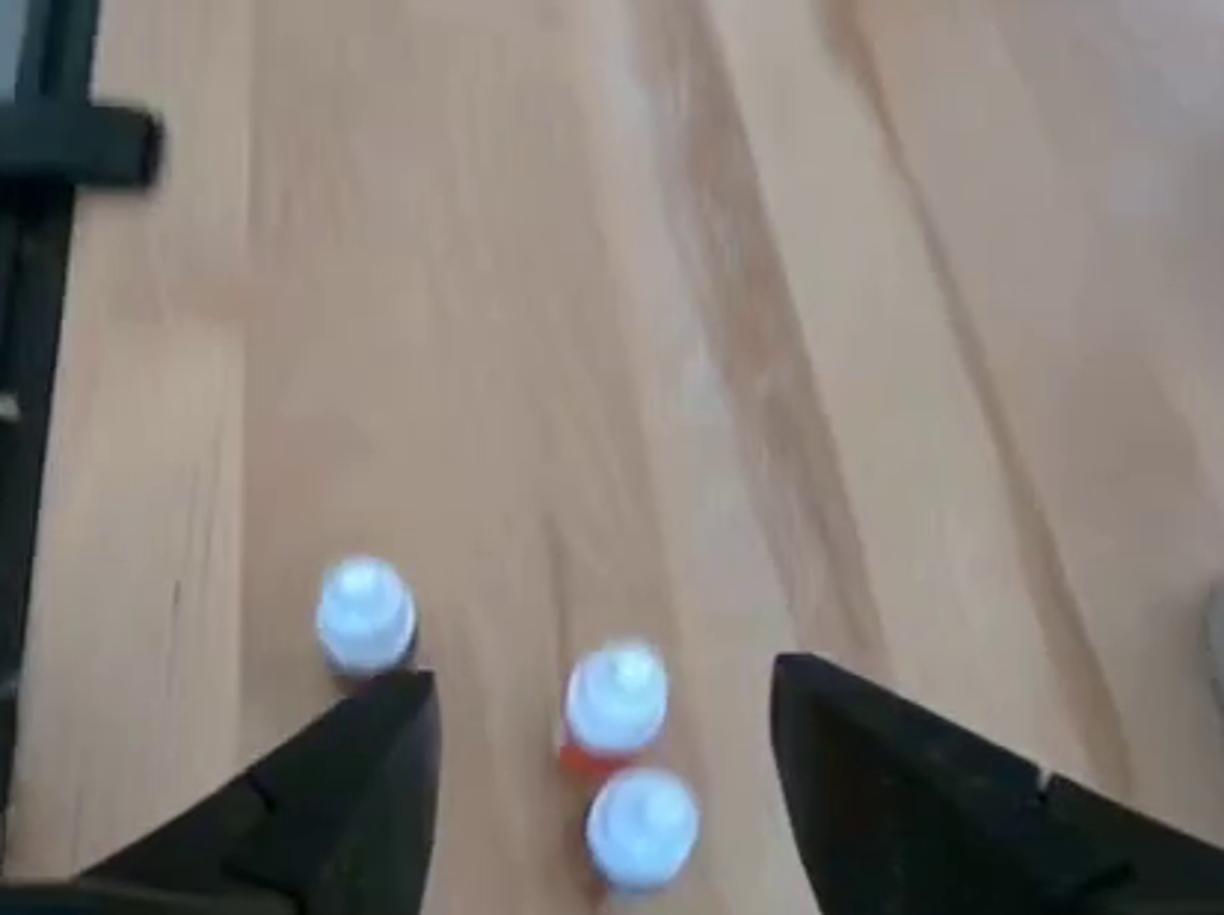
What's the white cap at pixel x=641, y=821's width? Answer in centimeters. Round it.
About 2 cm.
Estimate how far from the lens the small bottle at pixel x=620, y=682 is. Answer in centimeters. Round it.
About 16 cm.
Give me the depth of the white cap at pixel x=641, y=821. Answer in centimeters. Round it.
About 16 cm.
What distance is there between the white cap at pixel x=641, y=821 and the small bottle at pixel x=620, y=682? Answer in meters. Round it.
About 0.02 m.
